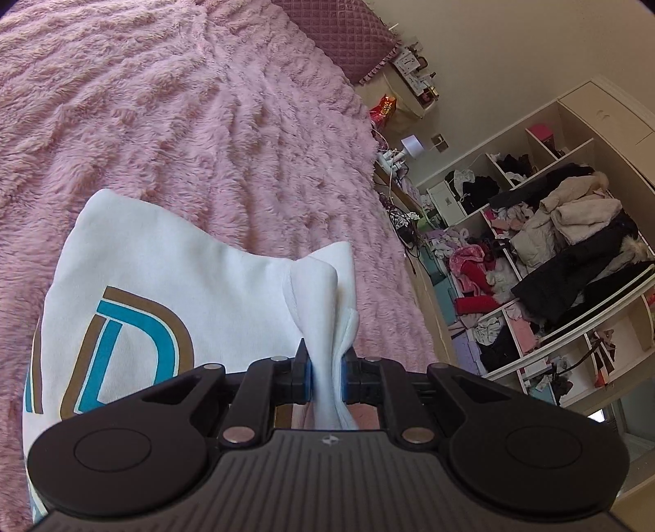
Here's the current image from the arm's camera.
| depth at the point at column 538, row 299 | 147 centimetres. |
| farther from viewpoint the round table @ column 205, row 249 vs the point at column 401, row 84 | Round table not visible. |
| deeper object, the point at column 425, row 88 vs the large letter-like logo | The point at column 425, row 88. |
